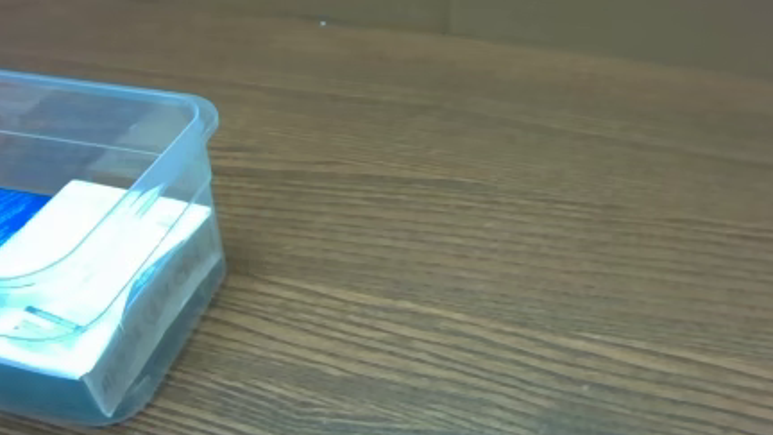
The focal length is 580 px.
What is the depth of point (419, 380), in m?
0.281
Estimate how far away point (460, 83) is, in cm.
51.3
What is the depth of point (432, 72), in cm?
52.5
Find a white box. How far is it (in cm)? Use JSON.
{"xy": [65, 283], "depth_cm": 21.1}
